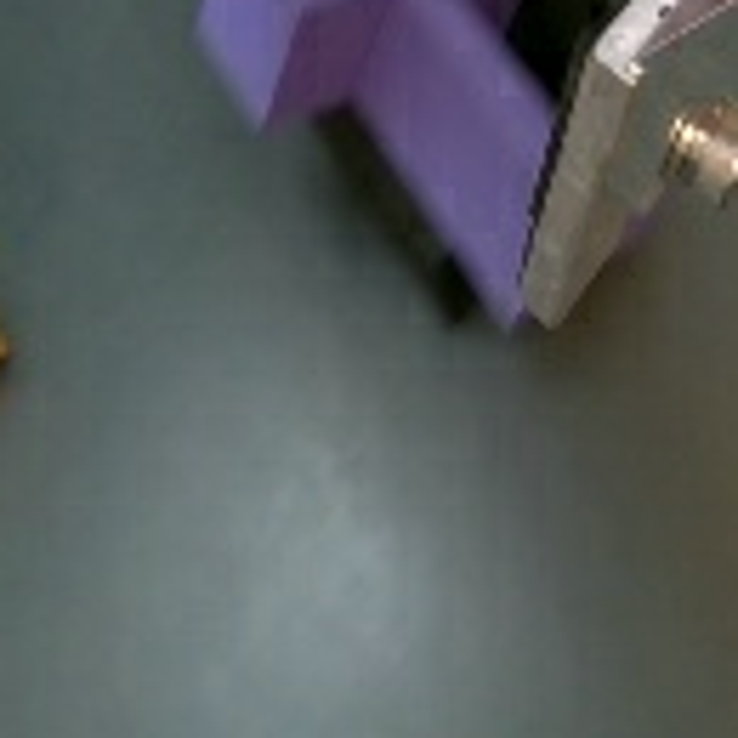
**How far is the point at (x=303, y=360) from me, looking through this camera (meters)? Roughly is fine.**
0.28 m

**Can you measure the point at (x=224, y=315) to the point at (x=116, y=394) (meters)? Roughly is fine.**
0.04 m

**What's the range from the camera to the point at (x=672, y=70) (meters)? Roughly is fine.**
0.10 m

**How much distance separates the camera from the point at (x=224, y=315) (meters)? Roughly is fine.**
0.29 m

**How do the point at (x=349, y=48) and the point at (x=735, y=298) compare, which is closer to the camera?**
the point at (x=349, y=48)

